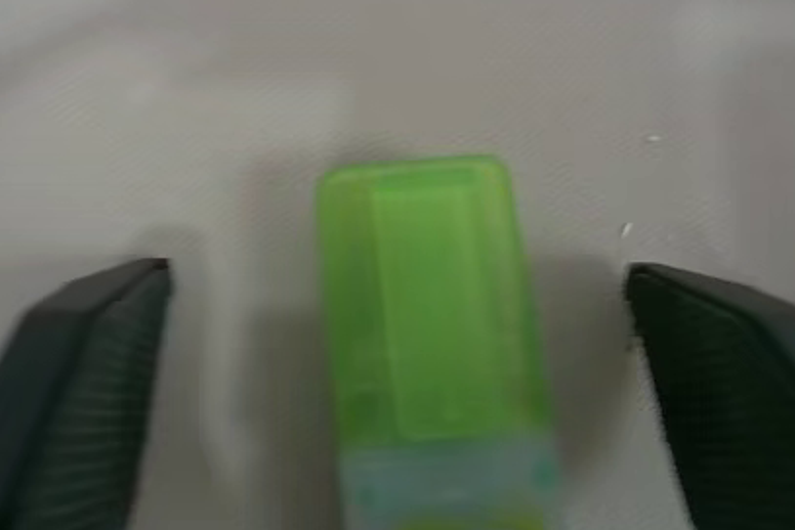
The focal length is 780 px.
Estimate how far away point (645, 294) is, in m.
0.096
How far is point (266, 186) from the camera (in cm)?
10.6
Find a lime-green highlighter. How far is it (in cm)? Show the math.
Pixel: (448, 466)
Opposite edges: (340, 442), (550, 420)
Span in pixels = √((550 − 340)² + (442 − 420)²) = 211 px
Real span ≈ 2.3 cm
Distance from the camera = focal length × real span ÷ span in pixels = 780 × 2.3 ÷ 211 = 8.5 cm
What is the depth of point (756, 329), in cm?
7.4
